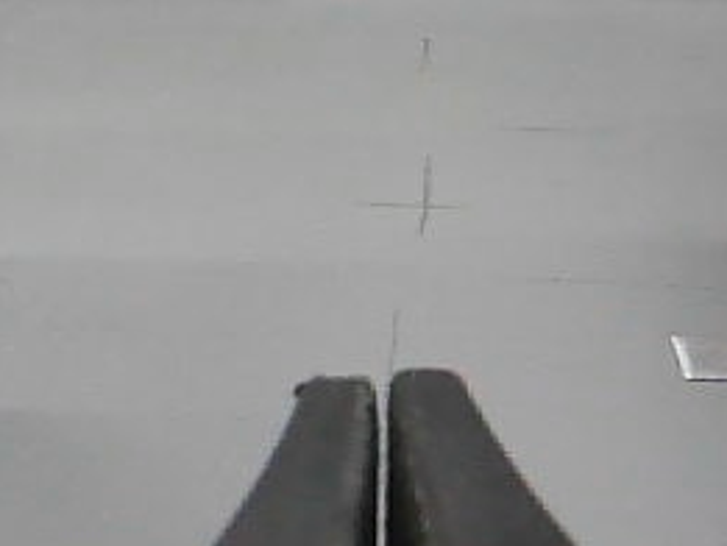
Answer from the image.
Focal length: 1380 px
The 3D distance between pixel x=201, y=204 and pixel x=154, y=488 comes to 0.9 meters.
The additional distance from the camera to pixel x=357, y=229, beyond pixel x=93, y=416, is 0.5 meters.
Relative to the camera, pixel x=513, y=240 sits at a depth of 2.4 meters.
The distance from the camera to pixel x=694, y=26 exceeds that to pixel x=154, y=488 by 1.7 meters.
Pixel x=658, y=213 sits 2.5 meters from the camera.
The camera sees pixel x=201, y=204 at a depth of 2.5 meters.
